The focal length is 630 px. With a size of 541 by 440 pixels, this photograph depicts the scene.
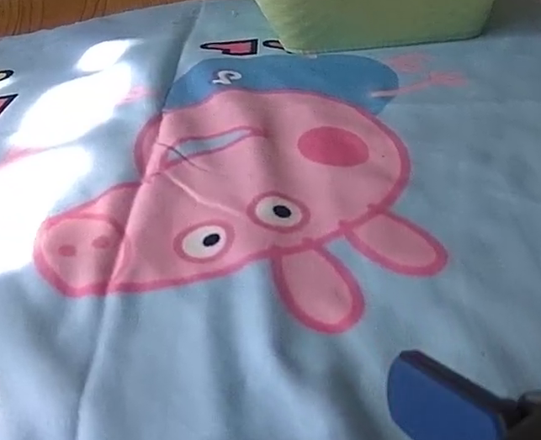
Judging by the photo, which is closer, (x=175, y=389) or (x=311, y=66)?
(x=175, y=389)

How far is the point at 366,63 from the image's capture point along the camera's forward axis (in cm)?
35.1

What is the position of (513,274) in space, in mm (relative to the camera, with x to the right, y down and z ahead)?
(85, 19, 207)

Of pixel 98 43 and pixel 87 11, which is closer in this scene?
pixel 98 43

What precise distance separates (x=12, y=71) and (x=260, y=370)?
0.35 m

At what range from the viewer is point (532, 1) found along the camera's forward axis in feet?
1.40

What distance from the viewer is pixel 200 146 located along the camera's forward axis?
0.30 m

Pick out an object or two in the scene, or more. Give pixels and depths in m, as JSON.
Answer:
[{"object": "cartoon-pig cloth", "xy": [269, 207], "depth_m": 0.252}, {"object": "pale green dish", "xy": [379, 5], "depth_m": 0.348}]

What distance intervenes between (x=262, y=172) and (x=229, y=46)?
0.16m

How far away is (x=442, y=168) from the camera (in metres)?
0.26

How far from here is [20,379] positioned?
196 millimetres

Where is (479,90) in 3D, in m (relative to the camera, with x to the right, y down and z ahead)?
(0.109, -0.066, 0.309)

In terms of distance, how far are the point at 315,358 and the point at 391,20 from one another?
238mm

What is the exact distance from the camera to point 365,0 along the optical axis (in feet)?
1.13

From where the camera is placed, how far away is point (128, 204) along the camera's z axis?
0.882ft

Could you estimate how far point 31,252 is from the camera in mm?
248

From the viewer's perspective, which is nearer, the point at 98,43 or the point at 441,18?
the point at 441,18

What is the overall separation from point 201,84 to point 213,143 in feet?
0.22
